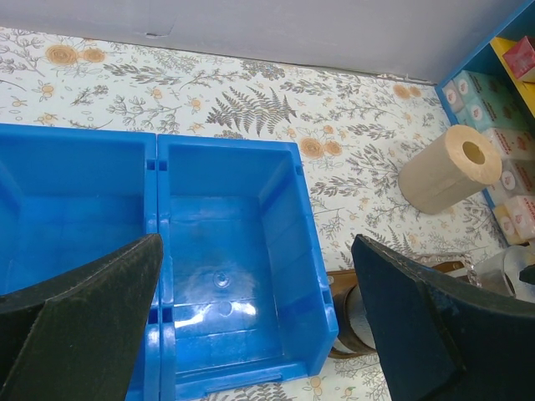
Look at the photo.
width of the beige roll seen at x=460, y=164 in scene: 9cm
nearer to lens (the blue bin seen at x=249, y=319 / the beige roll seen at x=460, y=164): The blue bin
